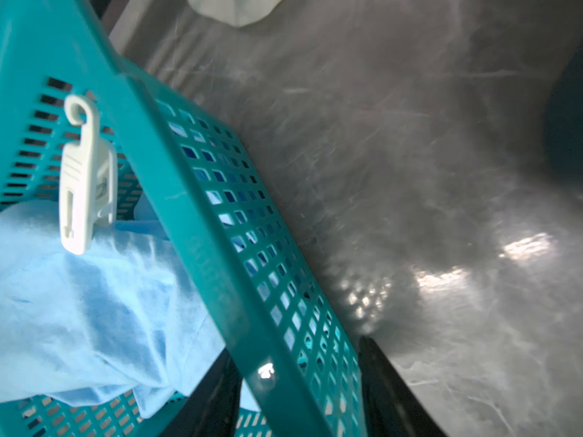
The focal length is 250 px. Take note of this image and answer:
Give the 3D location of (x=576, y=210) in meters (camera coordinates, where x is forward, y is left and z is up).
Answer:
(0.107, -0.127, 0.003)

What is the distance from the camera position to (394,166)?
136 mm

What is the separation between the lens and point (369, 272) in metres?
0.157

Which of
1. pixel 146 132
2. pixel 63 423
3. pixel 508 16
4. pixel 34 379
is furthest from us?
pixel 63 423

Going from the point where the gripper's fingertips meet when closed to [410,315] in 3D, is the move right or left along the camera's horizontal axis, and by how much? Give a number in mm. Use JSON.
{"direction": "right", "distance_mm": 72}

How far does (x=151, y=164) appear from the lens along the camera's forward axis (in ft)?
0.245

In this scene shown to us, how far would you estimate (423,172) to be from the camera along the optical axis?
0.429 feet

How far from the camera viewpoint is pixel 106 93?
0.251ft

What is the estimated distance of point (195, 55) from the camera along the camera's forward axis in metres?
0.174

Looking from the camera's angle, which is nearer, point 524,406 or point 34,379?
point 524,406

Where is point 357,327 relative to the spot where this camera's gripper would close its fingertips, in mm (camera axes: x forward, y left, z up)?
(73, -44, -21)

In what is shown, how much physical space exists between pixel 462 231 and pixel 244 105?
150 mm

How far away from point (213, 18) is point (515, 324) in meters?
0.247

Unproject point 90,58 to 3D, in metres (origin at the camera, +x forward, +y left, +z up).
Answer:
(0.077, 0.063, 0.047)

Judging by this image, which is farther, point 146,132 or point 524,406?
point 524,406

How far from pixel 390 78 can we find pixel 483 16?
0.138 ft

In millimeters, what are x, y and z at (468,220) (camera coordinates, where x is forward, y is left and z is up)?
(127, -92, -1)

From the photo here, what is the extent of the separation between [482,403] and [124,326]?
0.724 ft

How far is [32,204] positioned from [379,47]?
0.213 metres

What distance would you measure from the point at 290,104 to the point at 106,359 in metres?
0.188

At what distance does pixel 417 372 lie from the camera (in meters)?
0.158

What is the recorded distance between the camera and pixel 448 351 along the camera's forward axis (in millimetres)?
147

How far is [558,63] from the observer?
9.9 cm

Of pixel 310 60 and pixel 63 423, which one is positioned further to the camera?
pixel 63 423

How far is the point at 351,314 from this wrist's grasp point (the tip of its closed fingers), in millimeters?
84

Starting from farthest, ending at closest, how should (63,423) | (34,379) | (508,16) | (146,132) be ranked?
(63,423), (34,379), (508,16), (146,132)

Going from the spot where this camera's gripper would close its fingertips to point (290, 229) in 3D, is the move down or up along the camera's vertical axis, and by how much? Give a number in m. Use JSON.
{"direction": "up", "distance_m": 0.041}
